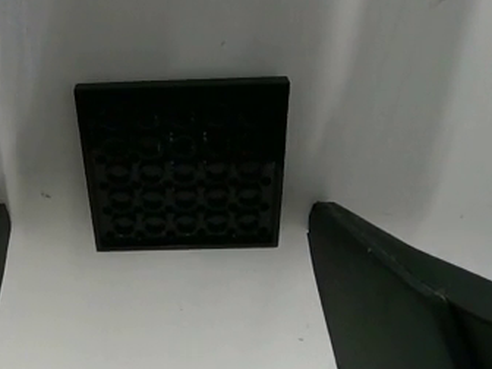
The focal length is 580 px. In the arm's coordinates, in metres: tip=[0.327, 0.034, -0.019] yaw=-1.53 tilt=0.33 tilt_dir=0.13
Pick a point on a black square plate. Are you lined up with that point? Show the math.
Black square plate: at (182, 164)
Going straight down, the gripper lands at: (156, 218)
Gap right in the picture ≈ 0.006 m
Gap up in the picture ≈ 0.018 m
Picture right, in the arm's axes = (cos(yaw), sin(yaw)) = (cos(-1.53), sin(-1.53)) = (0.041, -0.999)
Picture up, in the arm's axes = (-sin(yaw), cos(yaw)) = (0.999, 0.041)
Move = gap right × picture right + gap up × picture up = 0.006 × (0.041, -0.999) + 0.018 × (0.999, 0.041) = (0.018, -0.005) m
Goal = tip + move = (0.327, 0.034) + (0.018, -0.005) = (0.345, 0.029) m
Length of the move = √(0.018² + (-0.005)²) = 0.019 m
Lined up (within 0.02 m)? 0.019 < 0.02, so yes
